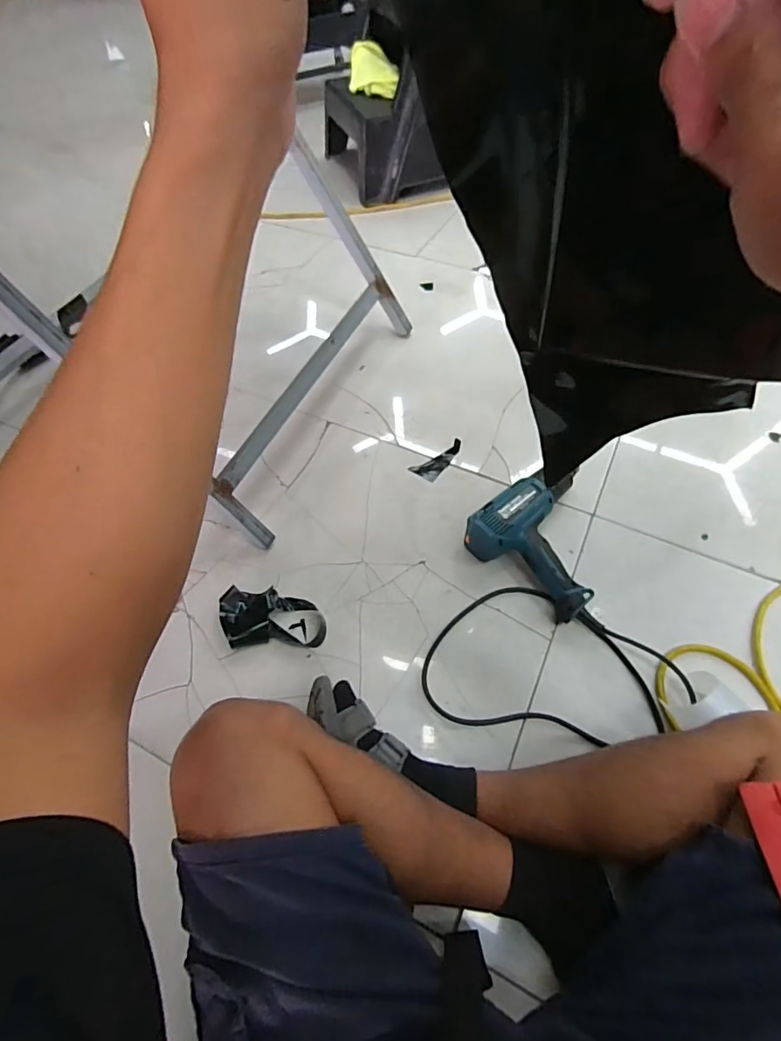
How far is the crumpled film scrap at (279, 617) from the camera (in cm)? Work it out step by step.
Endpoints: (219, 619), (324, 618)
Real size ≈ 15.1 cm
Apparent size = √((324 - 219)² + (619 - 618)²) = 105 px
Focal length ≈ 490 px
Distance = focal length × real size / apparent size = 490 × 15.1 / 105 = 70.5 cm
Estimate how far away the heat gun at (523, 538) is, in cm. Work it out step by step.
Endpoints: (485, 503), (587, 604)
Real size ≈ 21.9 cm
Apparent size = √((587 - 485)² + (604 - 503)²) = 144 px
Distance = focal length × real size / apparent size = 490 × 21.9 / 144 = 74.5 cm
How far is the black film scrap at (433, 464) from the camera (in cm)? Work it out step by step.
Endpoints: (411, 472), (461, 440)
Real size ≈ 10.5 cm
Apparent size = √((461 - 411)² + (472 - 440)²) = 59 px
Distance = focal length × real size / apparent size = 490 × 10.5 / 59 = 87.2 cm
